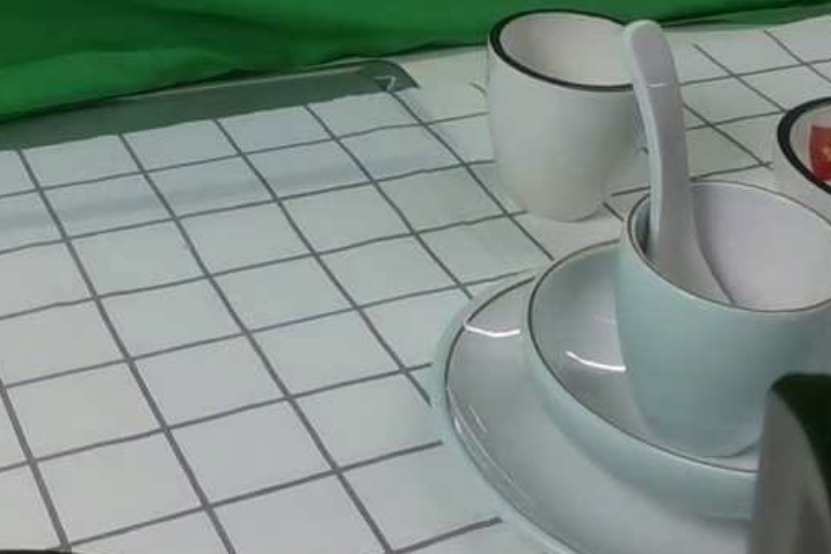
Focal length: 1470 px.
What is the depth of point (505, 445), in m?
0.500
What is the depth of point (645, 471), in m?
0.453
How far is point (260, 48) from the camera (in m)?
0.741
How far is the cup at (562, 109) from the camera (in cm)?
65.3
